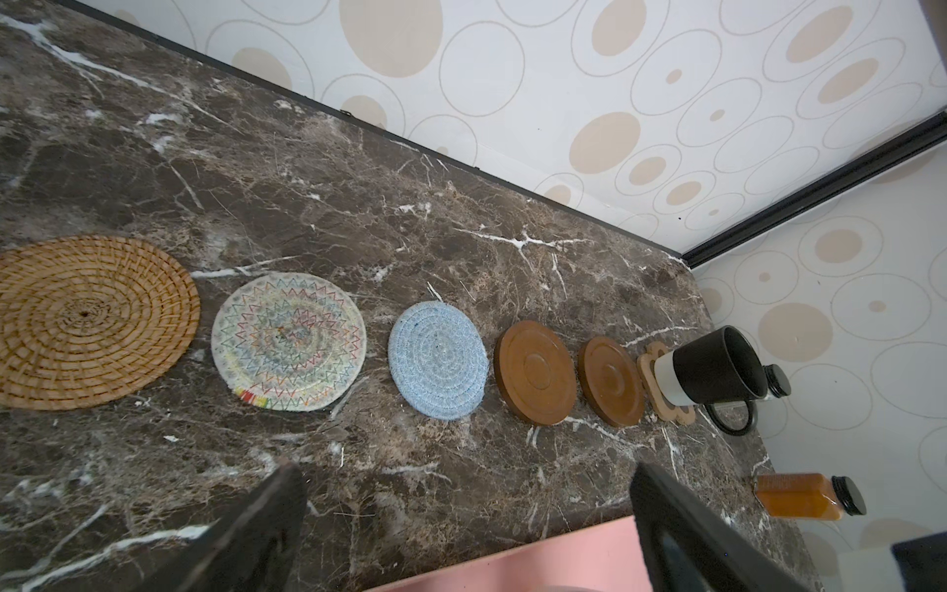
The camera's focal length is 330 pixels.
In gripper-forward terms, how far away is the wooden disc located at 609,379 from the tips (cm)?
27.5 centimeters
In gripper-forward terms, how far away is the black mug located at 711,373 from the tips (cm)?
26.7 centimeters
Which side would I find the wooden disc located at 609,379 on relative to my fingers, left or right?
right
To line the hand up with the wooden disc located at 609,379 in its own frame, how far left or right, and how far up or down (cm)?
right 18.5 centimeters; down 19.3 centimeters
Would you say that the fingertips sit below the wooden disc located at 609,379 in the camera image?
yes
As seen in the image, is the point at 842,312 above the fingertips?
yes
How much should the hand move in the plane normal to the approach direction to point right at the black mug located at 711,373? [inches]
right 12.2 inches; down 7.0 inches
